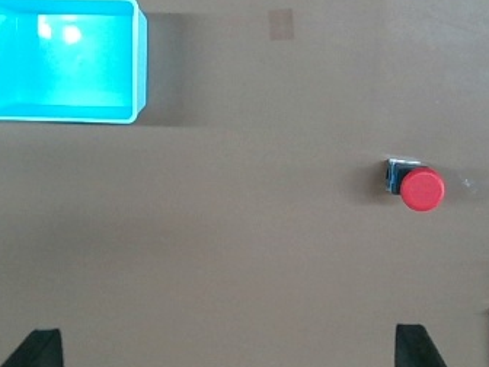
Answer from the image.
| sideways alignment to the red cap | Right 15 cm |
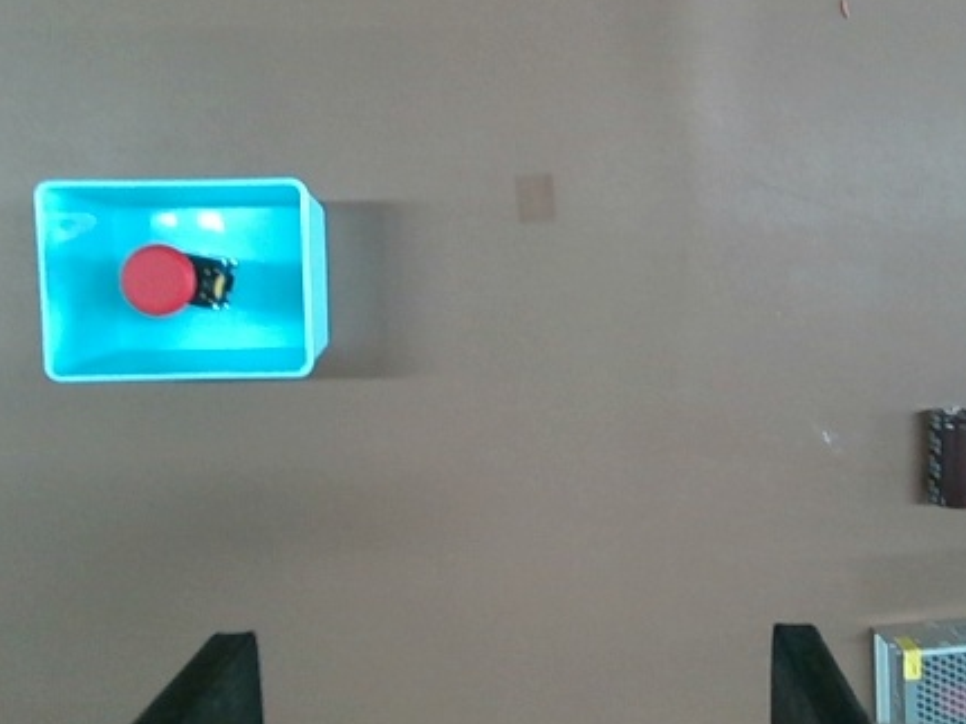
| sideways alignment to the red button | Left 21 cm |
